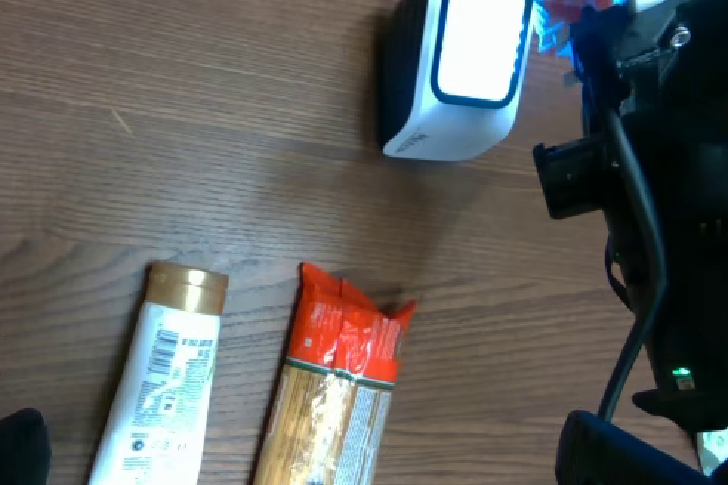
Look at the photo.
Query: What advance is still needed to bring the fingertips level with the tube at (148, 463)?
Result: The tube at (148, 463) is 13.4 cm ahead.
